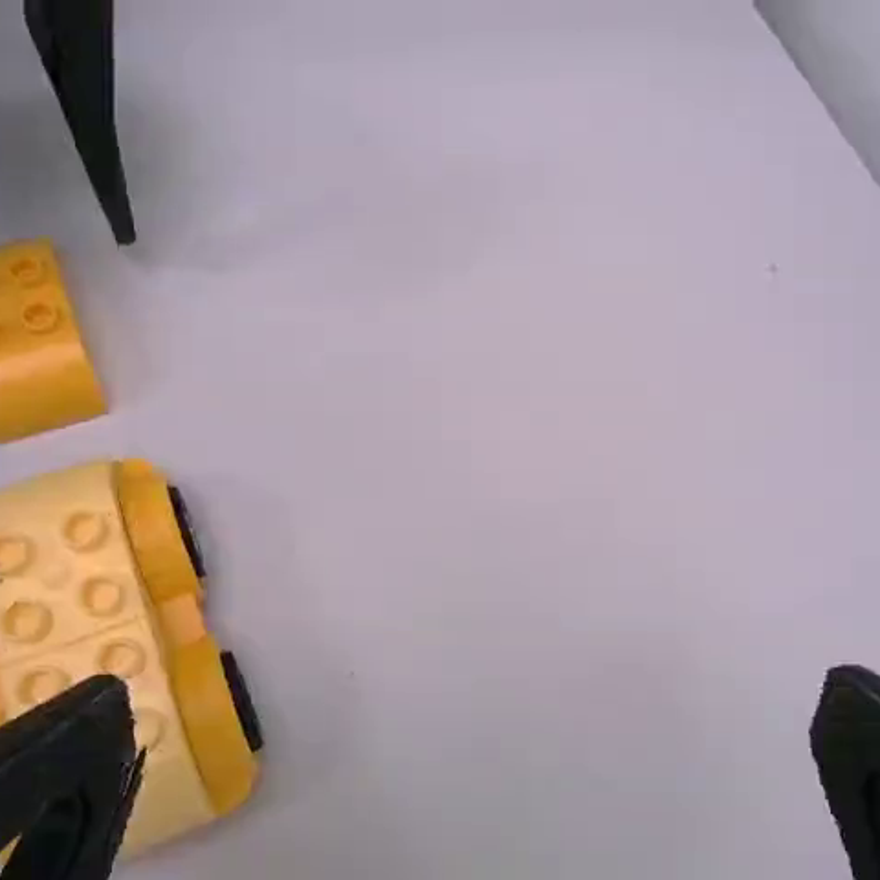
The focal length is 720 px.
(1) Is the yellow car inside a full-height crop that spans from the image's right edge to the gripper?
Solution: no
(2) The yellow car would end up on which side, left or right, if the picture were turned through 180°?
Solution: right
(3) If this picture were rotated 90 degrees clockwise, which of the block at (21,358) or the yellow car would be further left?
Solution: the yellow car
